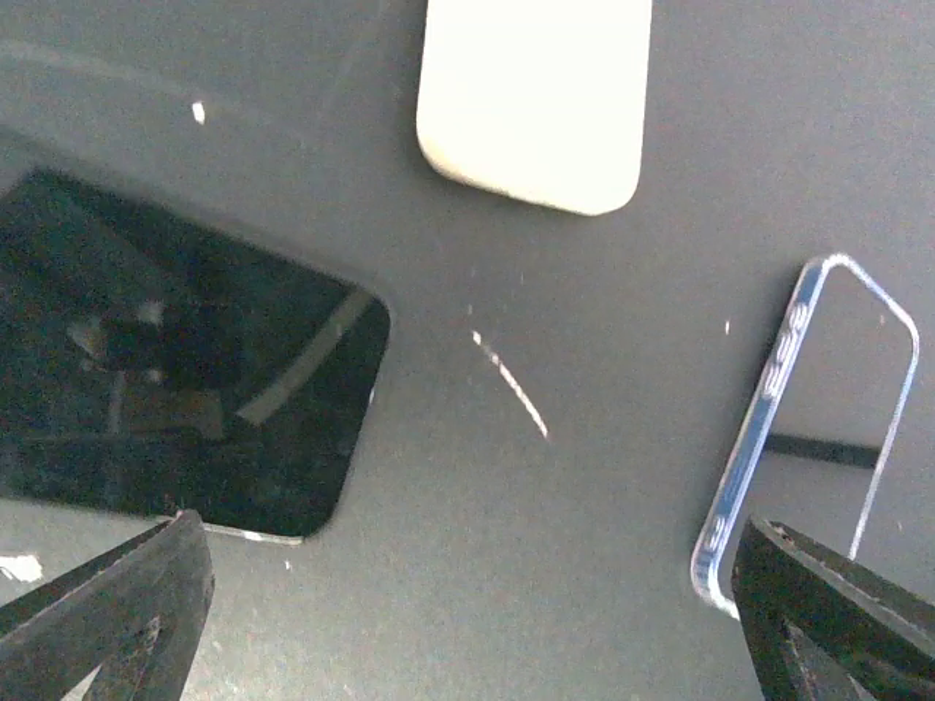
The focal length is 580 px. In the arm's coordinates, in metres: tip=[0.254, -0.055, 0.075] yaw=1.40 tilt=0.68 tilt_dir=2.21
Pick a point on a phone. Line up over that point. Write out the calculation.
Phone: at (531, 108)
Going straight down, the gripper lands at: (350, 482)
Gap right in the image: about 0.053 m
Gap up in the image: about 0.111 m
Image right, in the arm's axes = (cos(yaw), sin(yaw)) = (cos(1.40), sin(1.40)) = (0.170, 0.985)
Image up, in the arm's axes = (-sin(yaw), cos(yaw)) = (-0.985, 0.170)
Move = gap right * image right + gap up * image up = 0.053 * (0.170, 0.985) + 0.111 * (-0.985, 0.170) = (-0.100, 0.071) m
New position = tip + move = (0.254, -0.055) + (-0.100, 0.071) = (0.154, 0.016) m
Distance to move = sqrt((-0.100)^2 + 0.071^2) = 0.123 m
Already lined up (within 0.02 m)? 0.123 >= 0.02, so no
